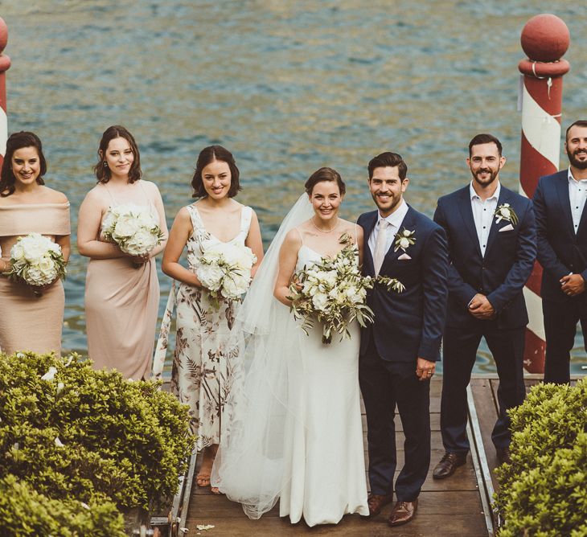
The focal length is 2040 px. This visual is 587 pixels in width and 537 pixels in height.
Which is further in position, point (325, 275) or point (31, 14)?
point (31, 14)

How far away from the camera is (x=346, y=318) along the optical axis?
11853mm

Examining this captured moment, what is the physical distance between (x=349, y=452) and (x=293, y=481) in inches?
15.0

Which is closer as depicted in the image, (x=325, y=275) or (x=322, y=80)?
(x=325, y=275)

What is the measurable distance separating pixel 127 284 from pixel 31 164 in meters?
1.07

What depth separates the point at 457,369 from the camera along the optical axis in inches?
517

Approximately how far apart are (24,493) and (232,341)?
4132 millimetres

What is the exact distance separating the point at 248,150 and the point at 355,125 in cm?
270

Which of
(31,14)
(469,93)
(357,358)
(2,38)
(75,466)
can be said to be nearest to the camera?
(75,466)

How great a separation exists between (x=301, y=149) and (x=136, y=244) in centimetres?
1858

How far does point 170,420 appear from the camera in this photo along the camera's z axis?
11.1 meters

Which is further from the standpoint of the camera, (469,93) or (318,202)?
(469,93)

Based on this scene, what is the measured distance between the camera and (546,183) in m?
13.4

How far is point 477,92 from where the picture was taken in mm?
35996

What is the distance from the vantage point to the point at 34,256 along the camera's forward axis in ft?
42.5

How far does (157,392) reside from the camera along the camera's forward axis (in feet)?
37.2

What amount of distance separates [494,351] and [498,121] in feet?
67.1

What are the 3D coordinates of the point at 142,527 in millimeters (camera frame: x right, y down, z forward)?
(-779, 1340, 10550)

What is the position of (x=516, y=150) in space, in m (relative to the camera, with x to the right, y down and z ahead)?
(3.37, -1.78, 30.88)

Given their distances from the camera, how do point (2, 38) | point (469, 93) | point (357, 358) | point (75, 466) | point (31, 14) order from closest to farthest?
point (75, 466) < point (357, 358) < point (2, 38) < point (469, 93) < point (31, 14)

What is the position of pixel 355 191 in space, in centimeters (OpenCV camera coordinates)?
(84, -105, 2792)

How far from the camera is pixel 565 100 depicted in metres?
34.1

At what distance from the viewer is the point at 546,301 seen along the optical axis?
45.1 feet
